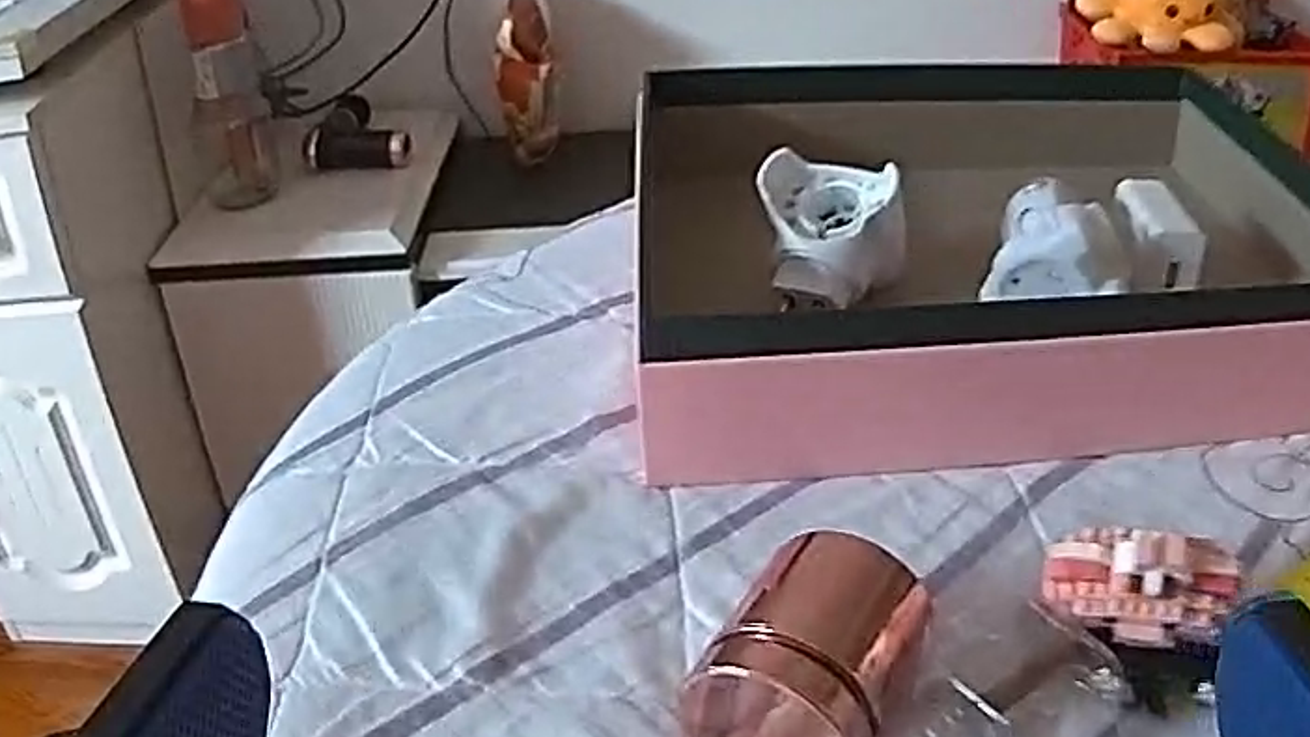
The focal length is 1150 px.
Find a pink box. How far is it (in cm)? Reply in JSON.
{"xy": [1303, 325], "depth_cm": 35.0}
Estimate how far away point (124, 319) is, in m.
1.059
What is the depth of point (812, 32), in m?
1.458
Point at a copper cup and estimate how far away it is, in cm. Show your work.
Location: (784, 696)
Edge pixels: (731, 618), (886, 712)
Apparent size = √((886 − 731)² + (712 − 618)²) = 181 px
Real size ≈ 4.1 cm
Distance = focal length × real size / apparent size = 1150 × 4.1 / 181 = 26.0 cm
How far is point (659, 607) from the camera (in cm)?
30.8
